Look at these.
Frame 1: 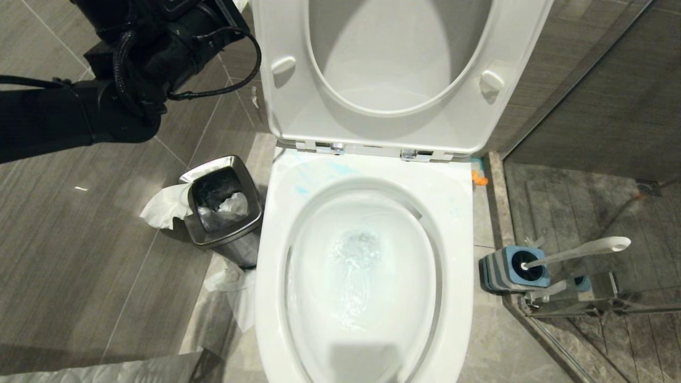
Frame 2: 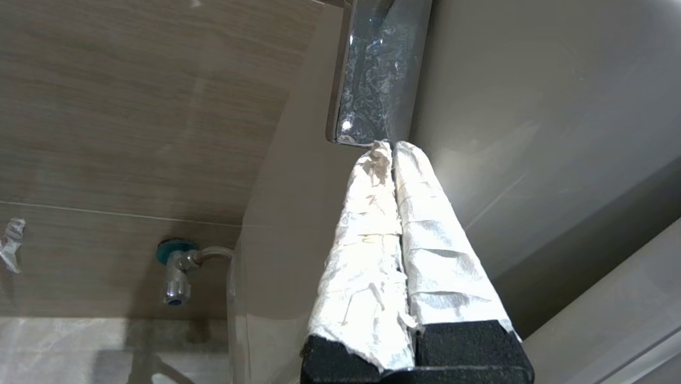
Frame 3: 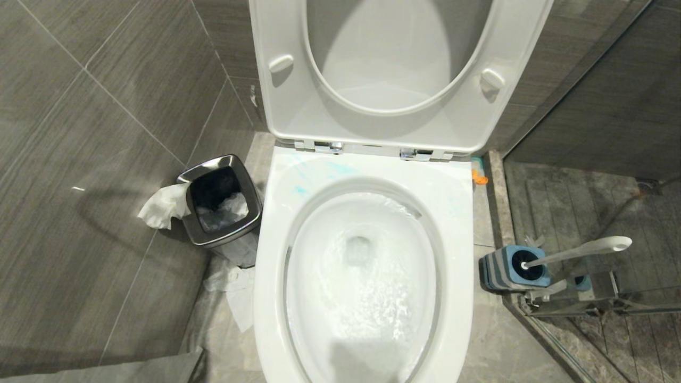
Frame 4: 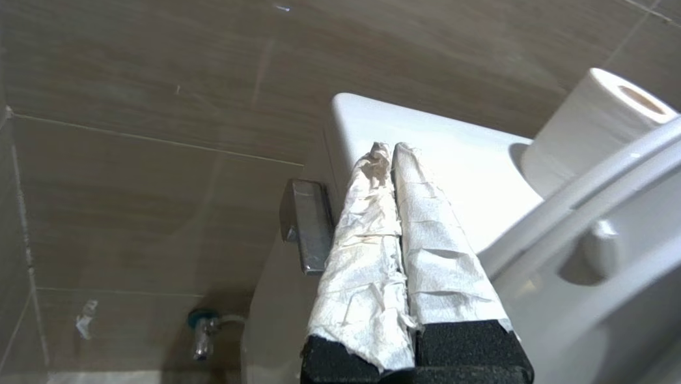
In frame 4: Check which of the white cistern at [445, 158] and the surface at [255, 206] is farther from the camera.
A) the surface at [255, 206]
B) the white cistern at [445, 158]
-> A
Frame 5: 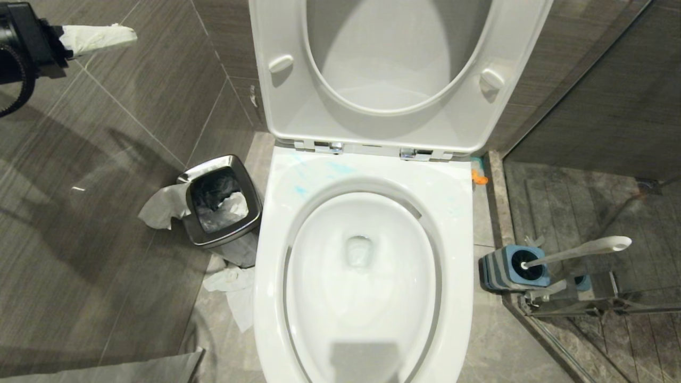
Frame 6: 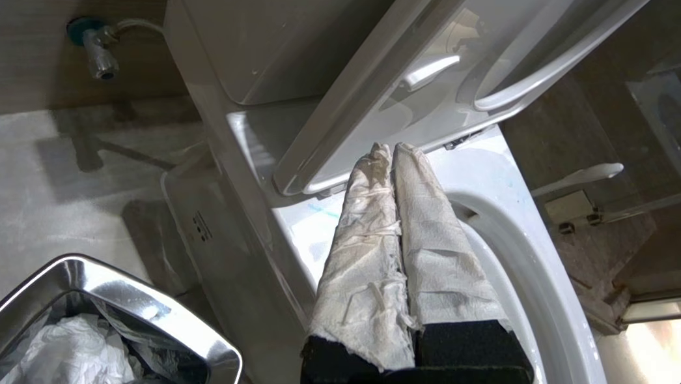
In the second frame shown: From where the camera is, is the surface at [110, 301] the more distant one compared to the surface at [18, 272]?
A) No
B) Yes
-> B
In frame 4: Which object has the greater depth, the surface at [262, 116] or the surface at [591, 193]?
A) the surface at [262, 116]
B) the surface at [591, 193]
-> A
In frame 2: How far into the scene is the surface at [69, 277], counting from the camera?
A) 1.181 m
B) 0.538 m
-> B
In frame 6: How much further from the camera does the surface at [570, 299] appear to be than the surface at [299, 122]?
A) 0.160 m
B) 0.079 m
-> A
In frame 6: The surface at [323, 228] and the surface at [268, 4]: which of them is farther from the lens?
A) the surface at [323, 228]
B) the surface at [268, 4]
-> A
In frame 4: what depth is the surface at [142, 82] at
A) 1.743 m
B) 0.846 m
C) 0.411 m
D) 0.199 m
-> C
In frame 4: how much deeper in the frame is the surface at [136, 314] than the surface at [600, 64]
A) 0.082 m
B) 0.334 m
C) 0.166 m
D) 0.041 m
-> C
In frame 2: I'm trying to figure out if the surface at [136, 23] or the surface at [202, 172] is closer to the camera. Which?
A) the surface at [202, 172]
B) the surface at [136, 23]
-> B
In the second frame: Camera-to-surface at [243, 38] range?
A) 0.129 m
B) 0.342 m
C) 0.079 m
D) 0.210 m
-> B
